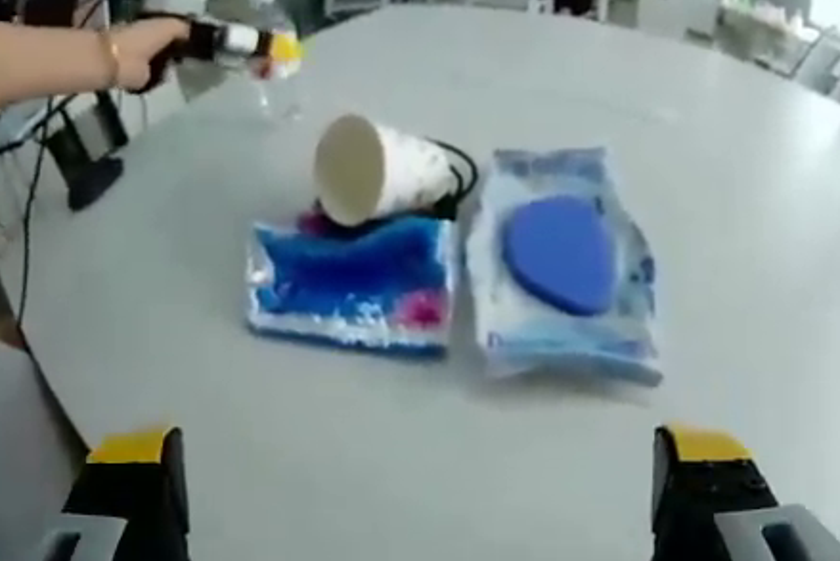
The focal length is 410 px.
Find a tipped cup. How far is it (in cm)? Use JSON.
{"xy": [375, 165], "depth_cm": 24.1}
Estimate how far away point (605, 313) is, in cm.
22.3
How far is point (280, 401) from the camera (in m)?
0.208
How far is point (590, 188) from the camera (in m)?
0.304
